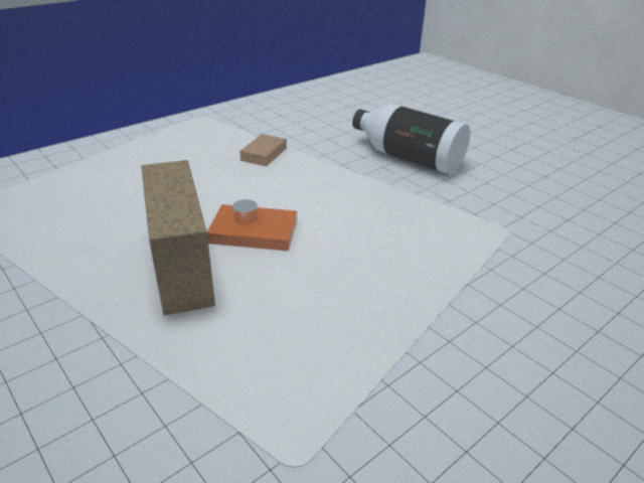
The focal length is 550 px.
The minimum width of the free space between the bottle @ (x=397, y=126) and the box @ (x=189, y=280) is 286 mm.
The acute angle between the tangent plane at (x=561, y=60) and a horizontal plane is 90°.
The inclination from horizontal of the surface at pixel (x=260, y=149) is 1°.
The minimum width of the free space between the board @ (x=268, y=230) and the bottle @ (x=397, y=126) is 199 mm.
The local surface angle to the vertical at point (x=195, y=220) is 90°.
